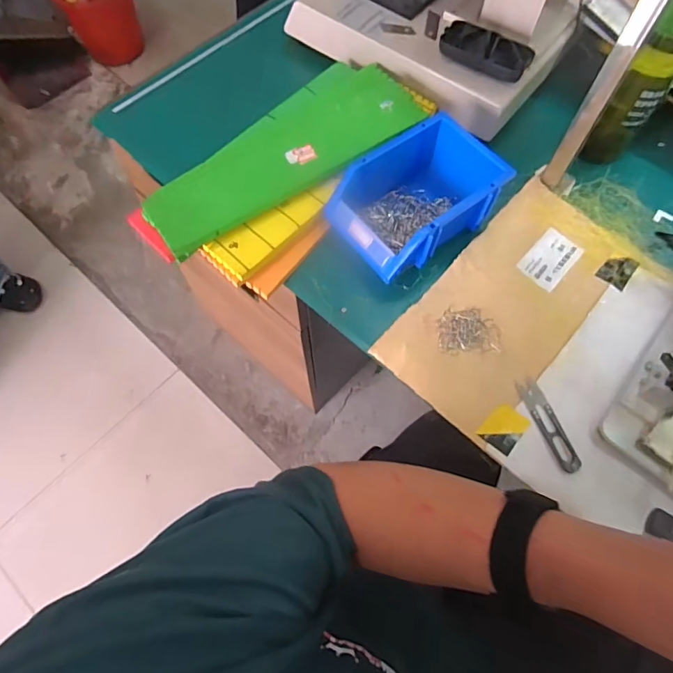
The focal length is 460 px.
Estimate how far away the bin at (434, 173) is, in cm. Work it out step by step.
Edges: (345, 241), (486, 146)
Actual size ≈ 19.6 cm
Apparent size = √((486 - 345)² + (241 - 146)²) = 170 px
Distance = focal length · actual size / apparent size = 460 · 19.6 / 170 = 53.0 cm
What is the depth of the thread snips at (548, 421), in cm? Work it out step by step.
Edges: (523, 382), (576, 472)
Actual size ≈ 10.4 cm
Apparent size = √((576 - 523)² + (472 - 382)²) = 104 px
Distance = focal length · actual size / apparent size = 460 · 10.4 / 104 = 46.0 cm
